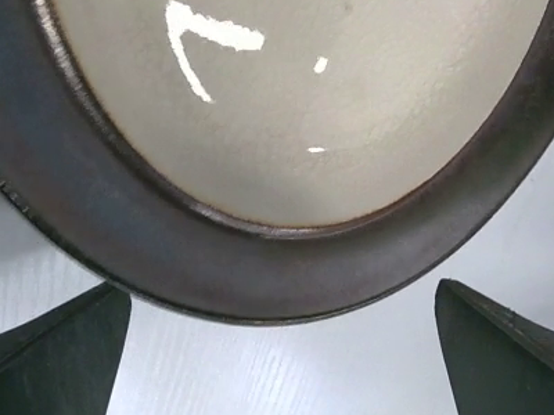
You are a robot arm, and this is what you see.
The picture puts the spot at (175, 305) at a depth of 13.9 cm.
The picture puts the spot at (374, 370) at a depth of 28.0 cm.
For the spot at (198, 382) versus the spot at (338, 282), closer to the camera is the spot at (338, 282).
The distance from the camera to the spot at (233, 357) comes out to 21.8 cm.
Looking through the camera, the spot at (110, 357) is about 13.4 cm away.
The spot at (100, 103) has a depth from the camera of 12.4 cm.
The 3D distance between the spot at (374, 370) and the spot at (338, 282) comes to 12.4 cm.
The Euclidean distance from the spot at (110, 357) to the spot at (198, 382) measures 8.5 cm.
